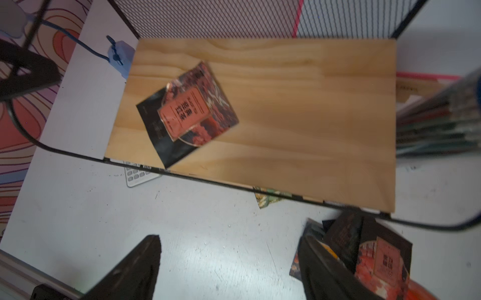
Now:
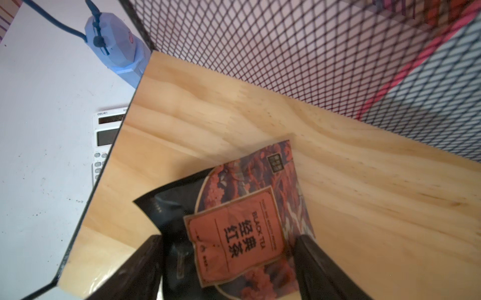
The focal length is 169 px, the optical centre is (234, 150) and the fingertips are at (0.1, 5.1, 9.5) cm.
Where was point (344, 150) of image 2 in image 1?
[240, 54]
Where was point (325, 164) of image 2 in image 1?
[231, 64]
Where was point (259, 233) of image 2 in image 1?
[192, 106]
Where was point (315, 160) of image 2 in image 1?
[225, 63]
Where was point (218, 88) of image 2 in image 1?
[173, 45]
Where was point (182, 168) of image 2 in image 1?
[158, 86]
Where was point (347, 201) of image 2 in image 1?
[245, 79]
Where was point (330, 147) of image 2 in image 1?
[232, 55]
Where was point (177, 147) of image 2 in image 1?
[156, 78]
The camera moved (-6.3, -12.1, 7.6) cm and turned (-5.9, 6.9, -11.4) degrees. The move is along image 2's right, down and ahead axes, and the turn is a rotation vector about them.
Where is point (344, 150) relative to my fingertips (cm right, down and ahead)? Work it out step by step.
Match in image 1: (240, 54)
Lens distortion: small, but non-square pixels can throw off triangulation
Depth ≈ 10.8 cm
Right of the camera = (x - centre x) × depth / focal length = (344 - 234) × 10.8 / 169 = 7.0 cm
Down from the camera = (y - centre y) × depth / focal length = (150 - 150) × 10.8 / 169 = 0.0 cm
Offset = (right, down, depth) - fingertips = (7.0, 0.0, 10.8) - (0.1, 5.1, 9.5) = (6.9, -5.1, 1.3) cm
Between the fingers? no
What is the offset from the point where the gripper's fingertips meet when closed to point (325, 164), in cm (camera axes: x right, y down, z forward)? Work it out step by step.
Match in image 1: (231, 64)
Lens distortion: small, but non-square pixels can throw off triangulation
Depth ≈ 10.7 cm
Right of the camera = (x - centre x) × depth / focal length = (325 - 234) × 10.7 / 169 = 5.8 cm
Down from the camera = (y - centre y) × depth / focal length = (164 - 150) × 10.7 / 169 = 0.9 cm
Offset = (right, down, depth) - fingertips = (5.8, 0.9, 10.7) - (0.1, 5.1, 9.5) = (5.7, -4.2, 1.2) cm
Between the fingers? no
